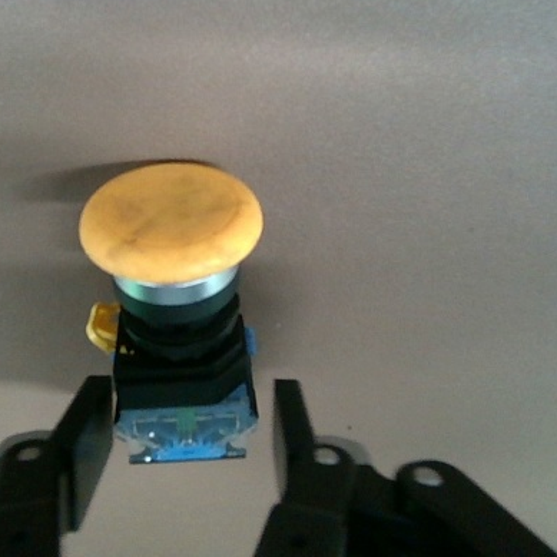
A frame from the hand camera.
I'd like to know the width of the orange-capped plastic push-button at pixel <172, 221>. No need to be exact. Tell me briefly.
To fit around the orange-capped plastic push-button at pixel <172, 221>, the fingers should spread 0.04 m.
